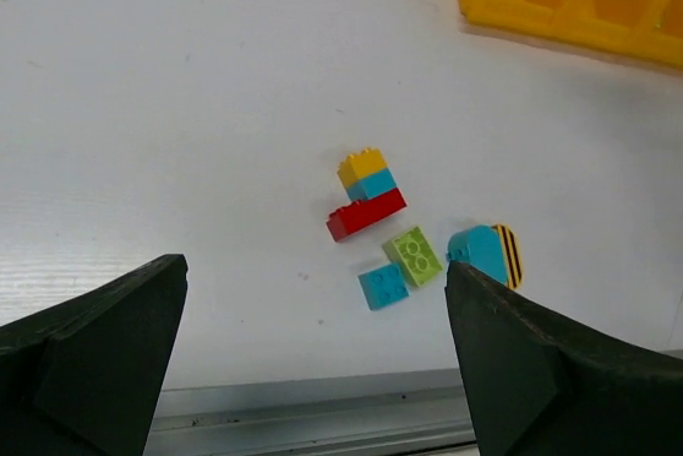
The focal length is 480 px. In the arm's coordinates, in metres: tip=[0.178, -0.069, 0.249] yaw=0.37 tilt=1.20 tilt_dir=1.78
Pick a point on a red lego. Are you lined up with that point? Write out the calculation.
Red lego: at (350, 218)
Going straight down, the gripper lands at: (208, 321)
Offset right in the image ≈ 0.105 m
Offset up in the image ≈ 0.085 m
Image right, in the arm's axes = (cos(yaw), sin(yaw)) = (cos(0.37), sin(0.37)) = (0.932, 0.362)
Image up, in the arm's axes = (-sin(yaw), cos(yaw)) = (-0.362, 0.932)
Move = offset right * image right + offset up * image up = 0.105 * (0.932, 0.362) + 0.085 * (-0.362, 0.932) = (0.067, 0.117) m
New position = tip + move = (0.178, -0.069) + (0.067, 0.117) = (0.245, 0.048) m
Length of the move = sqrt(0.067^2 + 0.117^2) = 0.135 m
Lined up (within 0.02 m)? 0.135 >= 0.02, so no
